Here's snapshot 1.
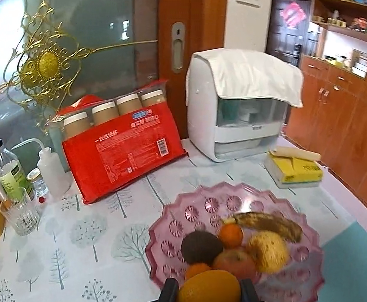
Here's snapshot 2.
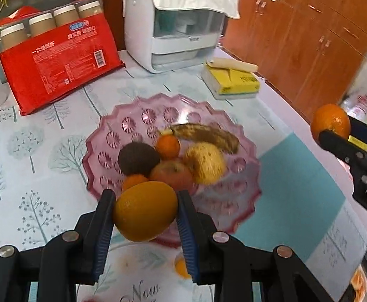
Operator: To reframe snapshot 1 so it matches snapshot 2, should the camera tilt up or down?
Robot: down
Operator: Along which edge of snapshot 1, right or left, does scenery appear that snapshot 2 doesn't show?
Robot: left
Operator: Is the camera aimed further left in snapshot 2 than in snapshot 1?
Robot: no
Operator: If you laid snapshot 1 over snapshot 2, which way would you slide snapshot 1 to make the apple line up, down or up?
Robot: up
